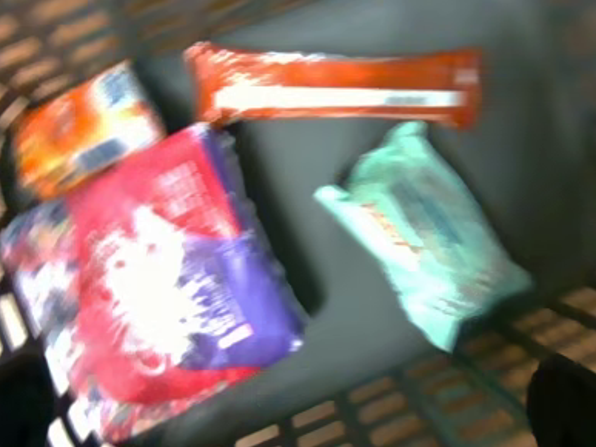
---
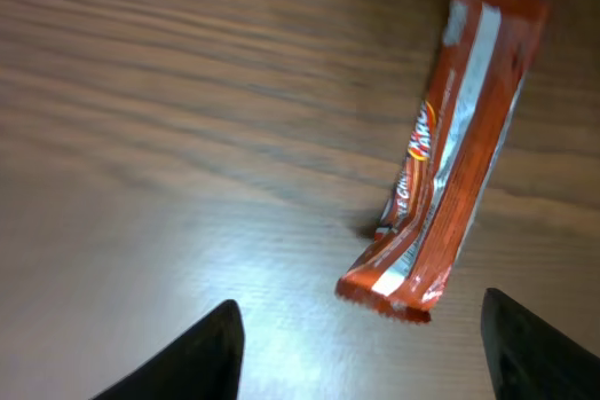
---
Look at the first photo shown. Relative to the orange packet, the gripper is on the right.
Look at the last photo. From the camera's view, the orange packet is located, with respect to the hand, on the right.
